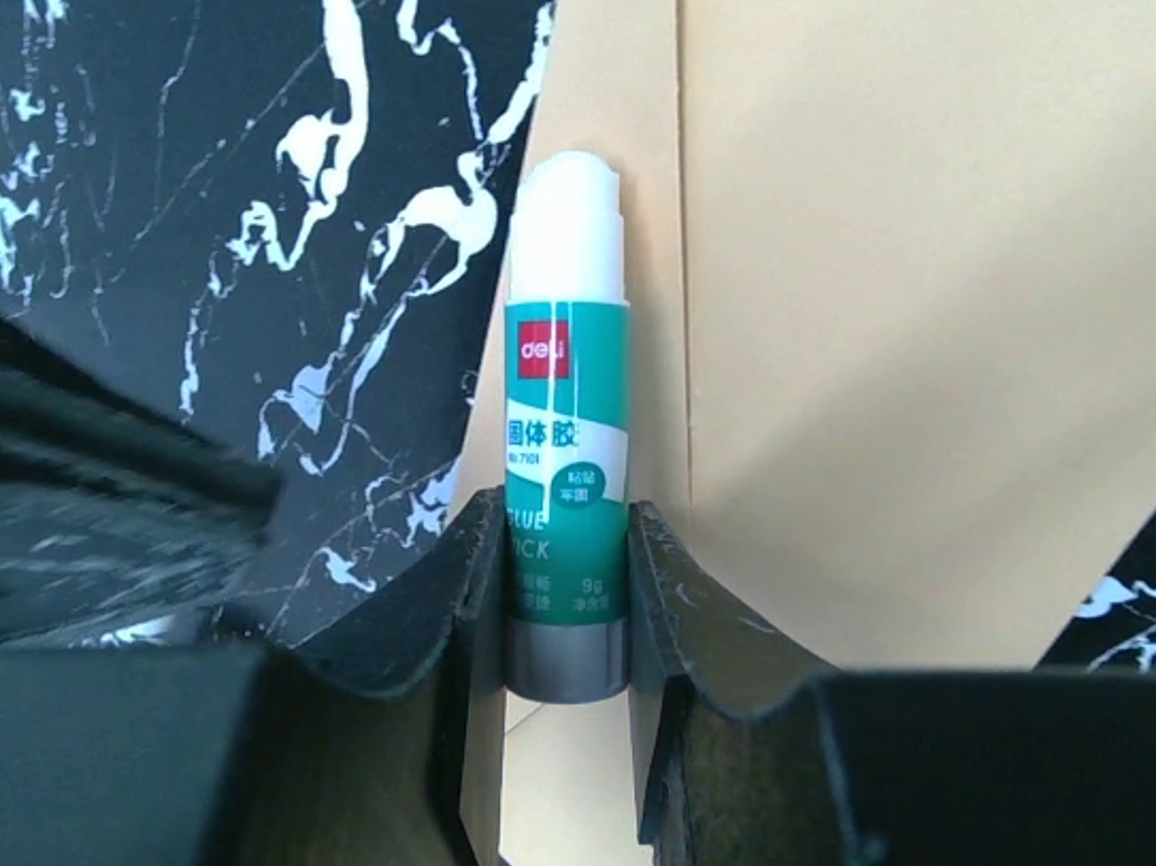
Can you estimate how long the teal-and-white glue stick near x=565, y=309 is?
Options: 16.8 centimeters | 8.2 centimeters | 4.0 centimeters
8.2 centimeters
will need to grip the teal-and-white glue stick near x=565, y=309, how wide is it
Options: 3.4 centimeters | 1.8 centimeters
1.8 centimeters
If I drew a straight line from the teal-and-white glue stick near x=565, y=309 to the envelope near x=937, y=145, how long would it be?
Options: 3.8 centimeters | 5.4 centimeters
5.4 centimeters
